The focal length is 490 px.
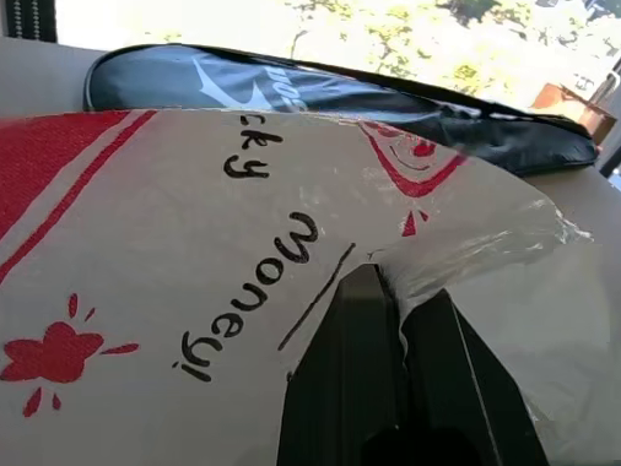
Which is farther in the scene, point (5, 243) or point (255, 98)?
point (255, 98)

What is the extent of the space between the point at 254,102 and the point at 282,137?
1.277 ft

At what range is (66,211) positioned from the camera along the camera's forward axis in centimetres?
11.1

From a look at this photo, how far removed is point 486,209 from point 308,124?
0.153ft

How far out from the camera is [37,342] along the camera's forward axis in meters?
0.105

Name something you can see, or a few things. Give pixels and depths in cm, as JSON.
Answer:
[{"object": "bag", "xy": [130, 293], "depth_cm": 10.9}]

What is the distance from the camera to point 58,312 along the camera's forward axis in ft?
0.352

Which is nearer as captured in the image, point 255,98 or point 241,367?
point 241,367

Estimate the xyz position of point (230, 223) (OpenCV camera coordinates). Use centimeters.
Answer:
(-1.8, -0.2, 11.0)

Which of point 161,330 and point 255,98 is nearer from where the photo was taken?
point 161,330

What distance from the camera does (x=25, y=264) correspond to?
0.110 m

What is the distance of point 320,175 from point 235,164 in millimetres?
20

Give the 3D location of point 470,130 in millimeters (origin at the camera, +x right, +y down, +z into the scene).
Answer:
(200, -128, 596)

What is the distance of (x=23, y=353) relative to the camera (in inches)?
4.14

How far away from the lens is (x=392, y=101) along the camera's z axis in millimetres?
579

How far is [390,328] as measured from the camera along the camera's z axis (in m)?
0.076

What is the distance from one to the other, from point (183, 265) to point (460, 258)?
0.061 m

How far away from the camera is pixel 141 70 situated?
1.532ft
